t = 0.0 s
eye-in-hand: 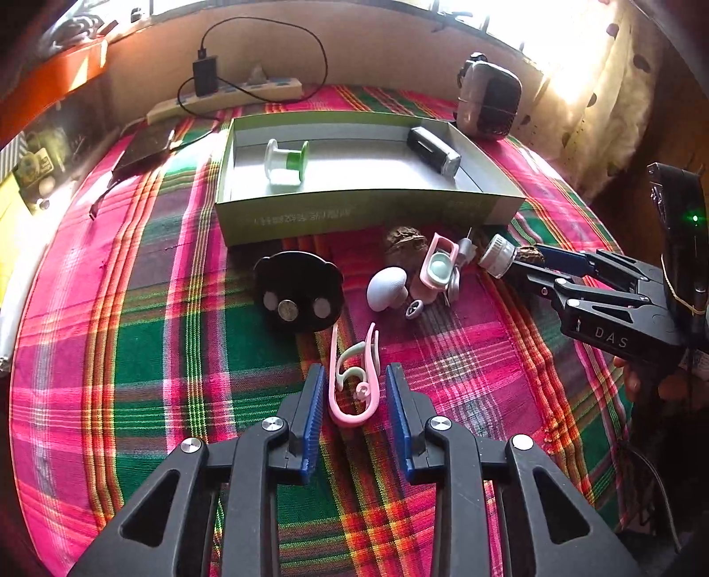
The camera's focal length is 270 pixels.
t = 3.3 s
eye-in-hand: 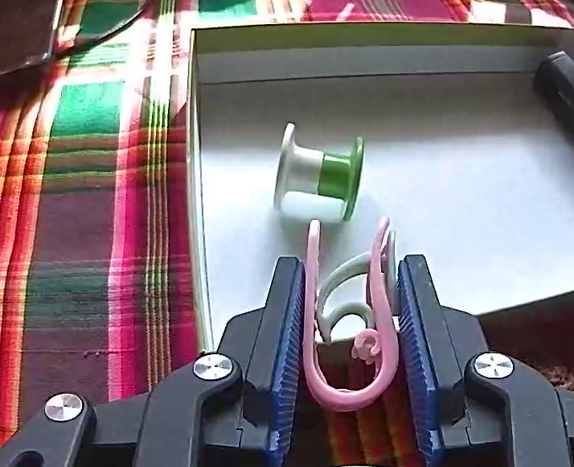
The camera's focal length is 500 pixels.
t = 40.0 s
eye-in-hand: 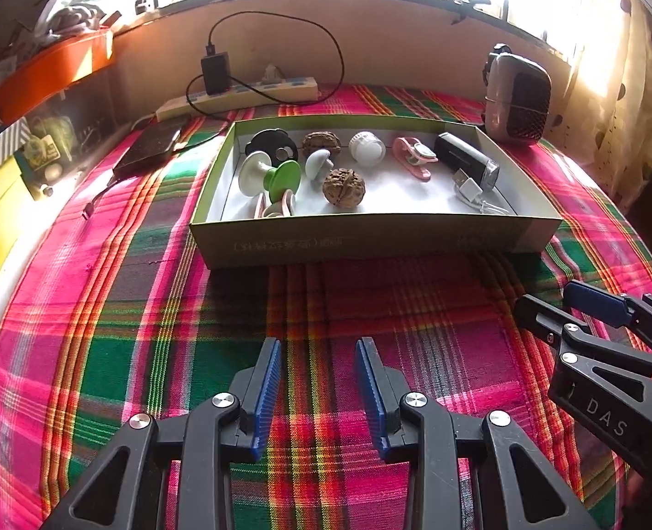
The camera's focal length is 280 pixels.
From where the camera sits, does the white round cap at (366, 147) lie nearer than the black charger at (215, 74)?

yes

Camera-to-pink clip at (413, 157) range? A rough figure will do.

23 cm

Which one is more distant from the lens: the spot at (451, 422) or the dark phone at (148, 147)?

the dark phone at (148, 147)

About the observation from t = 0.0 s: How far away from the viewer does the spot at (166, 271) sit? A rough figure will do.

15 cm

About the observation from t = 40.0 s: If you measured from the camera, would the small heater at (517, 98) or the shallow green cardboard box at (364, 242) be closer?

the shallow green cardboard box

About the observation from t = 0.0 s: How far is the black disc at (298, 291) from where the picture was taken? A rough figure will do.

13 cm

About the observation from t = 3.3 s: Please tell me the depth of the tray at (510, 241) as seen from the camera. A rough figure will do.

20 cm

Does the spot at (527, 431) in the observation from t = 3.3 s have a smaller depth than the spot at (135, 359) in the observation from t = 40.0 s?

yes

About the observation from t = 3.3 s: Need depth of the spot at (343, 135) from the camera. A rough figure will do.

23 cm

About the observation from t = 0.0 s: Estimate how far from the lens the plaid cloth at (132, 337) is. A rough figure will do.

12 cm

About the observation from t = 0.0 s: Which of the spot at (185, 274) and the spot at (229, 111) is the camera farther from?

the spot at (229, 111)

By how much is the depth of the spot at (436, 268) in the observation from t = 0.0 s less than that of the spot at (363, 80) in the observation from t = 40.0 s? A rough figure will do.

32 cm

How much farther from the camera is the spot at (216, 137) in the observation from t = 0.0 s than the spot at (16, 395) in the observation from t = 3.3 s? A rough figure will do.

8 cm

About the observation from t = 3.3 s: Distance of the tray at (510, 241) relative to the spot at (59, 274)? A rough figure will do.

19 cm

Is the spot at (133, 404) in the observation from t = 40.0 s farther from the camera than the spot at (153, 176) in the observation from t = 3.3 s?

no

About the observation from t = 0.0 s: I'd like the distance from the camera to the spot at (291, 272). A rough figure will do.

13 cm

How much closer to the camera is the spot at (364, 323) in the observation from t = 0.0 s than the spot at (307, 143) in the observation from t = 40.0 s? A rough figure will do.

7 cm

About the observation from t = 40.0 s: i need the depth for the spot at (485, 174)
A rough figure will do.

20 cm

